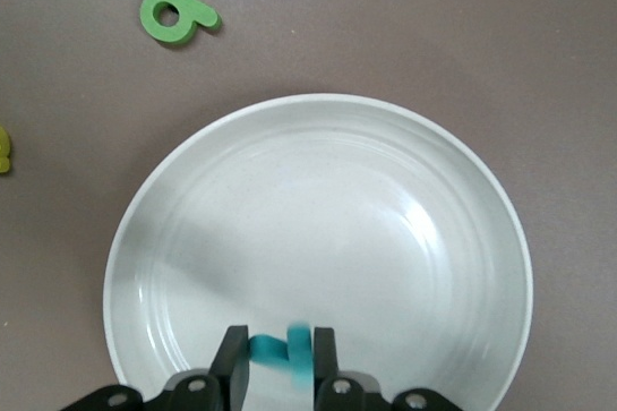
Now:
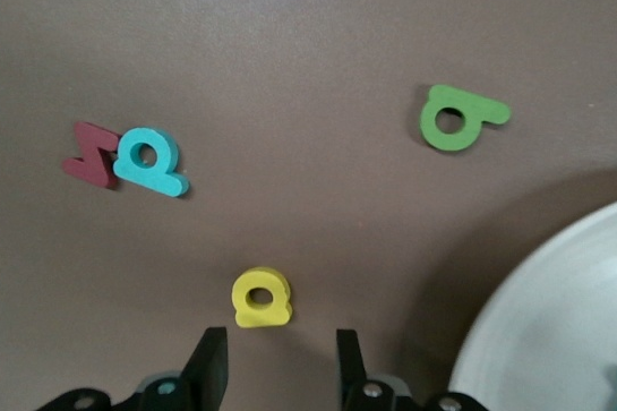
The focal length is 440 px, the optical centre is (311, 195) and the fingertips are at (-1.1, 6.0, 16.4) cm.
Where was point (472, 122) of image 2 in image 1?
[184, 20]
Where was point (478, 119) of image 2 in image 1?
[190, 18]
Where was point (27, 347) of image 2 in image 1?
out of view
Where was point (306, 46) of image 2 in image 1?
out of view
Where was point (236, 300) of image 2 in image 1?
out of view
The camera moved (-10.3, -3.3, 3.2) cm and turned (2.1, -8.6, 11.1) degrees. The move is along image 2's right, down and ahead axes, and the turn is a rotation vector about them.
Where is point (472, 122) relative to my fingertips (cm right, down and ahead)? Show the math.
Match in image 1: (184, 20)
Lens distortion: small
With the camera's turn undone = (184, 20) rotated by (-2.1, 8.6, -11.1) degrees = (226, 64)
Parallax in x = 226 - 472 = -246 px
Pixels from centre = 226 - 311 = -85 px
Depth = (focal length * move right - pixels from centre * move ahead) / parallax = (440 * (-10.3) - (-85) * 3.2) / (-246) = (-4532 - (-272)) / (-246) = -4260 / (-246) = 17.3 cm
Right of the camera = (x - centre x) * depth / focal length = (472 - 311) * 17.3 / 440 = 6.3 cm
Down from the camera = (y - centre y) * depth / focal length = (122 - 195) * 17.3 / 440 = -2.9 cm
Offset = (right, down, depth) - fingertips = (6.3, -2.9, 17.3) - (-1.1, 6.0, 16.4) = (7.4, -8.9, 0.9) cm
Between the fingers? no
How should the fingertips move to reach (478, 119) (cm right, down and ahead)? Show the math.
Match in image 1: (190, 18)
Lens distortion: small
With the camera's turn undone = (190, 18) rotated by (-2.1, 8.6, -11.1) degrees = (231, 61)
Parallax in x = 231 - 478 = -247 px
Pixels from centre = 231 - 311 = -80 px
Depth = (focal length * move right - pixels from centre * move ahead) / parallax = (440 * (-10.3) - (-80) * 3.2) / (-247) = (-4532 - (-256)) / (-247) = -4276 / (-247) = 17.3 cm
Right of the camera = (x - centre x) * depth / focal length = (478 - 311) * 17.3 / 440 = 6.6 cm
Down from the camera = (y - centre y) * depth / focal length = (119 - 195) * 17.3 / 440 = -3.0 cm
Offset = (right, down, depth) - fingertips = (6.6, -3.0, 17.3) - (-1.1, 6.0, 16.4) = (7.7, -9.0, 0.9) cm
Between the fingers? no
